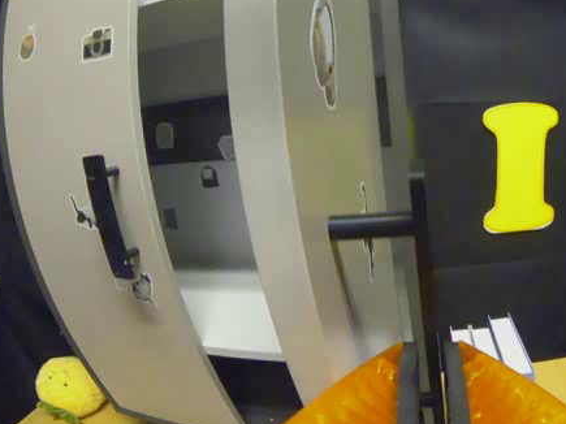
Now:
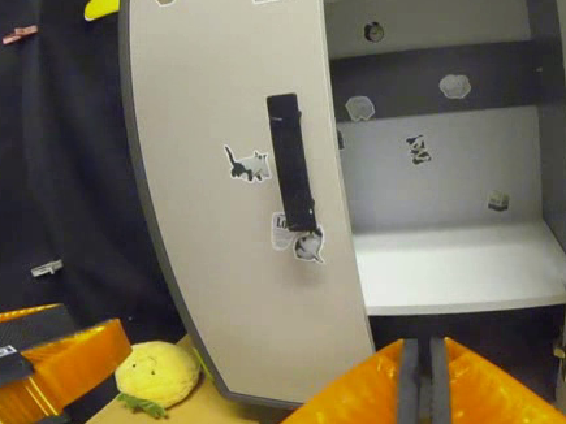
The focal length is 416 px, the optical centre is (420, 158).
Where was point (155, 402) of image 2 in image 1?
[69, 411]
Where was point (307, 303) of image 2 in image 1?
[154, 340]
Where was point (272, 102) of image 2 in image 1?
[86, 162]
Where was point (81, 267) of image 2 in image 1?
[12, 283]
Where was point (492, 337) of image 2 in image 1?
hidden
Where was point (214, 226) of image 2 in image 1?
[72, 264]
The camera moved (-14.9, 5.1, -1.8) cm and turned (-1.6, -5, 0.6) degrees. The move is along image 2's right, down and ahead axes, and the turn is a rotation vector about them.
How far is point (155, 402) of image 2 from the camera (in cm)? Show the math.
Match in image 1: (69, 411)
Lens distortion: too large to triangulate
Depth by eye ≈ 48.3 cm
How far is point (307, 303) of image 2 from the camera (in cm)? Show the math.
Match in image 1: (154, 340)
Lens distortion: too large to triangulate
Depth by eye ≈ 41.5 cm
